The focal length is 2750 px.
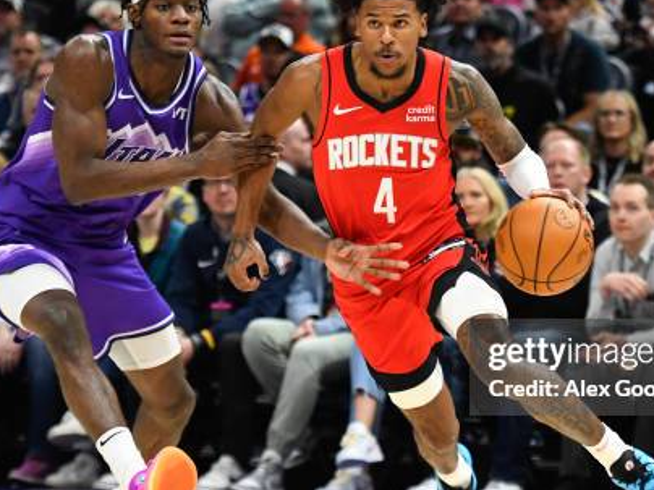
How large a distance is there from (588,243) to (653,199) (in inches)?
165

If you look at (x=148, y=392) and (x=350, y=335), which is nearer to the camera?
(x=148, y=392)

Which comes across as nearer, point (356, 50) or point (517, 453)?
point (356, 50)

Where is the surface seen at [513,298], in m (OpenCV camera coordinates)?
(0.90, 0.26, 13.23)

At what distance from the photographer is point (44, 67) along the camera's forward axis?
17047 millimetres

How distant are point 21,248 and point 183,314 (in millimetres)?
4827

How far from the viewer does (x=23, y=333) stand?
9.77 meters

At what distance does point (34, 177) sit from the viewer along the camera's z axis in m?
9.54

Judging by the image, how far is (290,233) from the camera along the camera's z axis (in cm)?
947

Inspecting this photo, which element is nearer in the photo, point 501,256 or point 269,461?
point 501,256

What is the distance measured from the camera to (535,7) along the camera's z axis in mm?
17989

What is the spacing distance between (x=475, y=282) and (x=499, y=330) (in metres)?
0.27

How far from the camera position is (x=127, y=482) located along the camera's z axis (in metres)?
8.88

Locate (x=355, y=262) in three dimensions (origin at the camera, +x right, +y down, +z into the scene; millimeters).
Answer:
(90, 57, 8755)

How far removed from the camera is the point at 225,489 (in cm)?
1348

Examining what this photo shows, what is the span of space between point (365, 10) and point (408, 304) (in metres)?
0.99

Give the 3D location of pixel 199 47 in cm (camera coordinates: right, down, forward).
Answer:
(-88, -137, 1905)

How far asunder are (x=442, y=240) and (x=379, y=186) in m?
0.32

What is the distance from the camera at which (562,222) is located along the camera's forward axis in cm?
879

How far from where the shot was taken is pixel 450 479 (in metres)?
9.63

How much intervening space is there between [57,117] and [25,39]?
9163 mm
